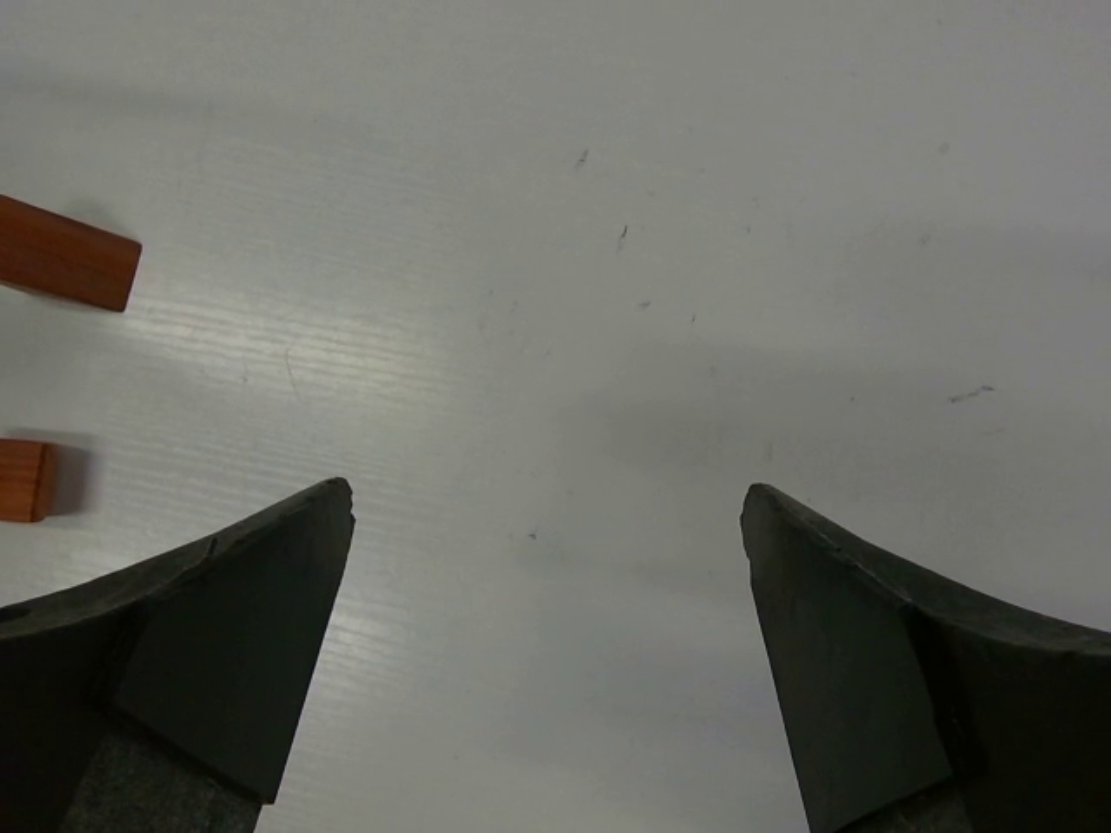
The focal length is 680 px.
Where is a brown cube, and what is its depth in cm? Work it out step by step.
Pixel: (28, 460)
Edges: (28, 441), (28, 521)
Size in the image = 521 − 441 = 80 px
Physical size ≈ 2.9 cm
Distance = focal length × physical size / size in the image = 680 × 2.9 / 80 = 24.6 cm
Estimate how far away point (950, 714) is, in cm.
6.7
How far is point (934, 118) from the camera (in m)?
0.275
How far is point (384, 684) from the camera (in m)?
0.256
